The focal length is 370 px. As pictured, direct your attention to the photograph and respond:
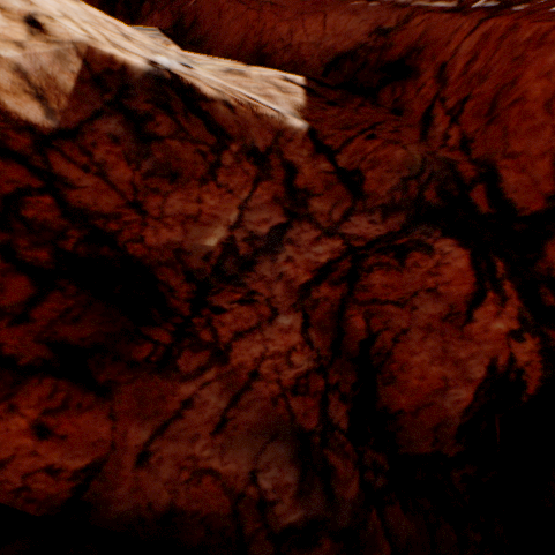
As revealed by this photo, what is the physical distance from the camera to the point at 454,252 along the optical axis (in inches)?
208

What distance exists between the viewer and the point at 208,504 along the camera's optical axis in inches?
158

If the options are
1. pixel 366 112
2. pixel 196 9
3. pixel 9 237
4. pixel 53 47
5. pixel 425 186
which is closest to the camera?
pixel 9 237

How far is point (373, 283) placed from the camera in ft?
17.1

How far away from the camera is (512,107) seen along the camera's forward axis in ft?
16.4

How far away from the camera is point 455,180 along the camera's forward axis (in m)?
5.32

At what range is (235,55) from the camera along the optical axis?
932 cm

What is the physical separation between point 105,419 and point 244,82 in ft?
17.7

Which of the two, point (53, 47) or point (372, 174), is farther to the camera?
point (372, 174)

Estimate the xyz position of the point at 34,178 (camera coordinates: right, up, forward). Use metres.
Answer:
(-2.63, 1.06, 3.90)

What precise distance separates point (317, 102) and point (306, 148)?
4.27 ft

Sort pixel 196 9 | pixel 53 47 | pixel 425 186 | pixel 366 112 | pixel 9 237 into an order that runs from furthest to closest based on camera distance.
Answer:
pixel 196 9
pixel 366 112
pixel 425 186
pixel 53 47
pixel 9 237

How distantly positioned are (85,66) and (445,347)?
5864 millimetres

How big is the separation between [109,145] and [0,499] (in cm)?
413

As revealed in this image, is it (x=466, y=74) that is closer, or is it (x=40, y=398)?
(x=40, y=398)

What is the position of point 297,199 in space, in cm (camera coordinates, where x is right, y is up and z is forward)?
(26, 109, 527)

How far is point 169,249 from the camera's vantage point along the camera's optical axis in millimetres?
4549

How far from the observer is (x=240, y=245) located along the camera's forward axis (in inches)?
188

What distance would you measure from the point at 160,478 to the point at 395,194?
190 inches

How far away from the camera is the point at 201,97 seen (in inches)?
195

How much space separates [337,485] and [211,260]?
318 cm

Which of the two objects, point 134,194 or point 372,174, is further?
point 372,174

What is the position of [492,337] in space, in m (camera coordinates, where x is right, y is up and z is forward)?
(2.91, -0.83, 5.14)
